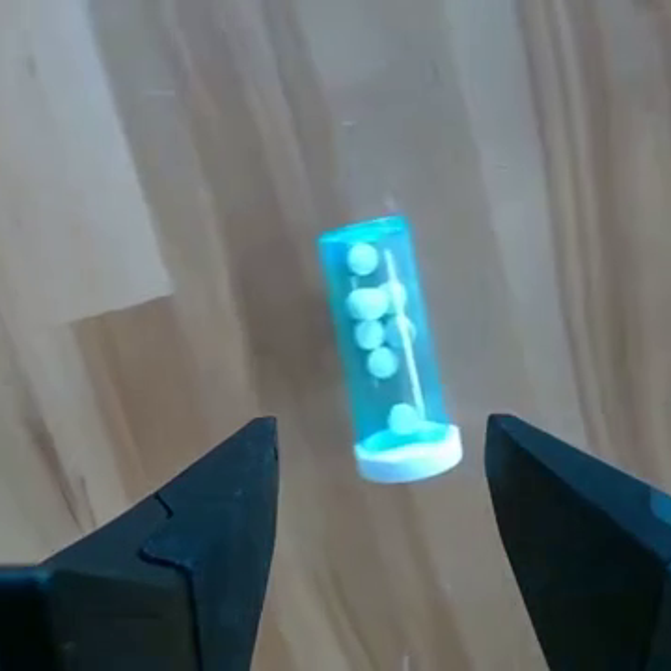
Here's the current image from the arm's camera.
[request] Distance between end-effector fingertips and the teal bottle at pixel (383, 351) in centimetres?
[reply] 6.0
